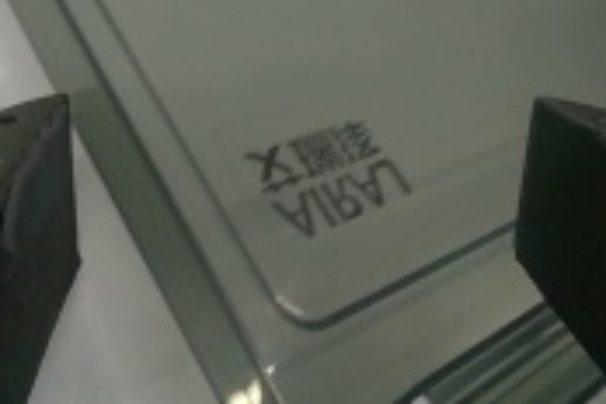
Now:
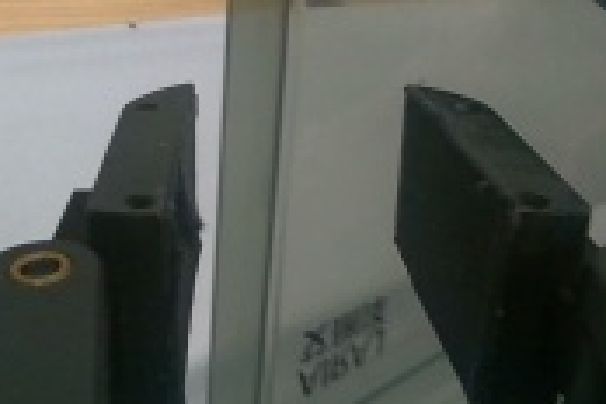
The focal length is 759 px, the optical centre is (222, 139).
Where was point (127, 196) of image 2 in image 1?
on the gripper
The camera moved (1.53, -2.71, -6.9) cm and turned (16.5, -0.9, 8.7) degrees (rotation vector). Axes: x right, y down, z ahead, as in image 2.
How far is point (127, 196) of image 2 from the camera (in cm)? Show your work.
In image 1: it moves with the camera, so can't triangulate
Depth ~ 8.2 cm
